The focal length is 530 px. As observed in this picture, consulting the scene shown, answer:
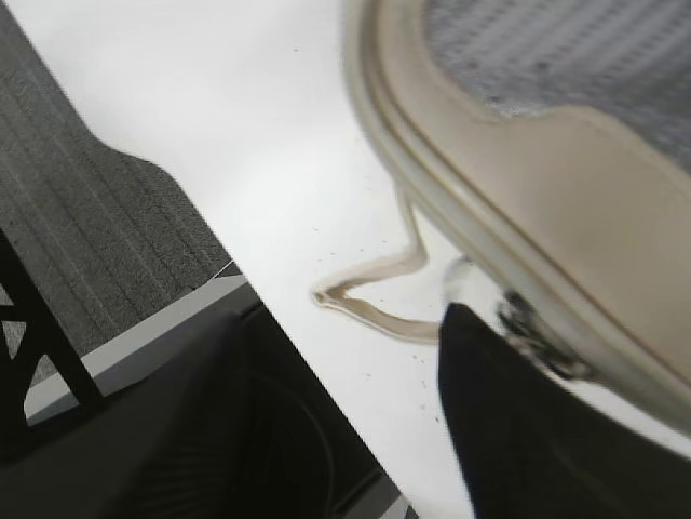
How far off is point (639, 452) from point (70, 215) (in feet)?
5.763

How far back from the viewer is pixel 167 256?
1.490 m

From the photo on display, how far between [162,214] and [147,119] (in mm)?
1266

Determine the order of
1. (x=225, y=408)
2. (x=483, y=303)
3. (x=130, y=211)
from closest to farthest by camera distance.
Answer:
(x=225, y=408)
(x=483, y=303)
(x=130, y=211)

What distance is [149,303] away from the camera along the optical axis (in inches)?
59.55

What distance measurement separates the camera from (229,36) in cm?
26.8

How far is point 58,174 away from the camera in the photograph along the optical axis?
1.604 m

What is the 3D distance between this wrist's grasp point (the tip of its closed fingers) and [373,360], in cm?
12.8

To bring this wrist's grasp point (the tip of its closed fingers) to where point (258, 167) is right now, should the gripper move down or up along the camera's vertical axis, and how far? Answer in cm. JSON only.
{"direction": "up", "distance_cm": 6.2}

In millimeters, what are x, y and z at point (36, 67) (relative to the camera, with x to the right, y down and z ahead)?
(-944, -521, 1618)

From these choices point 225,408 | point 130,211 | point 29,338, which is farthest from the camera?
point 130,211

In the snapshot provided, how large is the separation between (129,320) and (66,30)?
1.351m

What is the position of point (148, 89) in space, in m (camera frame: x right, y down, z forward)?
(-0.109, -0.082, 0.292)

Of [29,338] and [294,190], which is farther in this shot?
[29,338]

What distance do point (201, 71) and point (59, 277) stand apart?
1567 mm

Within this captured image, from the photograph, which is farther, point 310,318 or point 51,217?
point 51,217

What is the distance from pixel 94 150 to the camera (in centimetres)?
155.7

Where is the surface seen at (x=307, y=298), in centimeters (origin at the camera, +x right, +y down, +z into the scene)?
(-2.0, 2.9, 25.7)

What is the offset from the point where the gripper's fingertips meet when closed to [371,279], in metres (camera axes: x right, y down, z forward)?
(0.012, -0.007, 0.124)

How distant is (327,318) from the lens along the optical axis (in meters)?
0.253

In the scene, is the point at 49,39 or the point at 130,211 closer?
the point at 49,39

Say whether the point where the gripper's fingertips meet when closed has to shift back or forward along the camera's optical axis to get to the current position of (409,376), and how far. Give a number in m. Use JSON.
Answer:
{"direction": "forward", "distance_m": 0.118}

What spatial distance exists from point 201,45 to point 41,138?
1.606 metres

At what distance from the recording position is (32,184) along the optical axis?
1637 mm

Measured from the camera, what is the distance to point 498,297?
228 millimetres

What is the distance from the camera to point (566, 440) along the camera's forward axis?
0.070 metres

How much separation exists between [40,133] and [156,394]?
1817 mm
